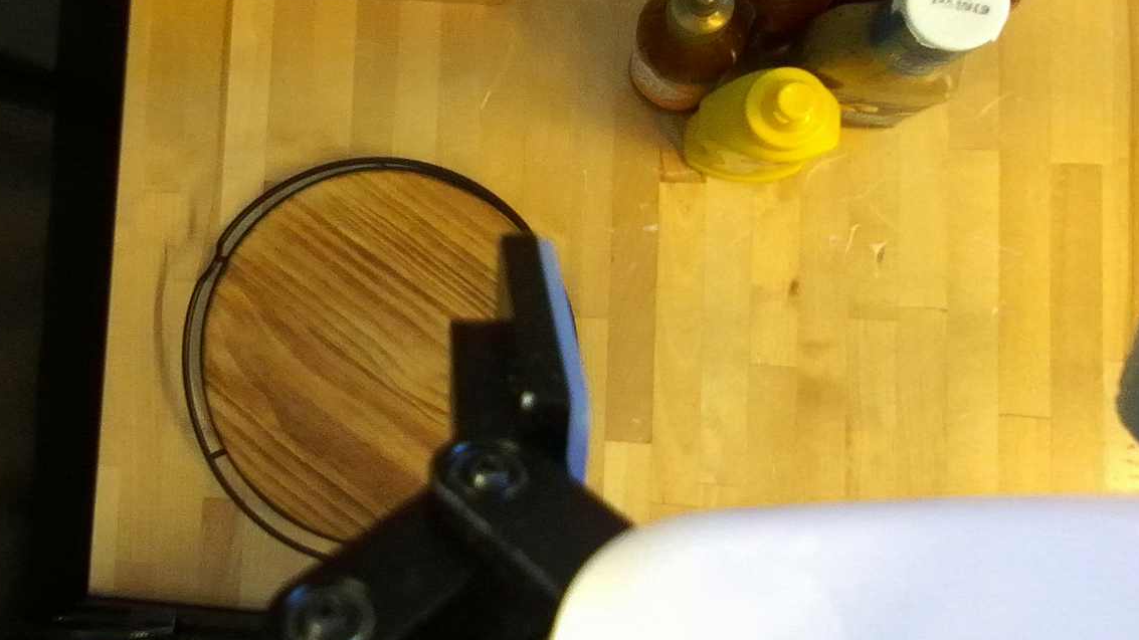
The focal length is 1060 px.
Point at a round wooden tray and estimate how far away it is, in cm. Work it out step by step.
Position in the image: (355, 262)
Opposite edges: (256, 521), (403, 159)
Size in pixels = sqrt((403 - 256)^2 + (521 - 159)^2) = 391 px
Actual size: about 24.2 cm
Distance = focal length * actual size / size in pixels = 1060 * 24.2 / 391 = 65.6 cm
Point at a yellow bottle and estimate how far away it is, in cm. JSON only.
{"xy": [764, 123], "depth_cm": 51.7}
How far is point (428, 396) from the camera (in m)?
0.641
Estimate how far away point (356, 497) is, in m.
0.642
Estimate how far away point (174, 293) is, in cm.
69.6
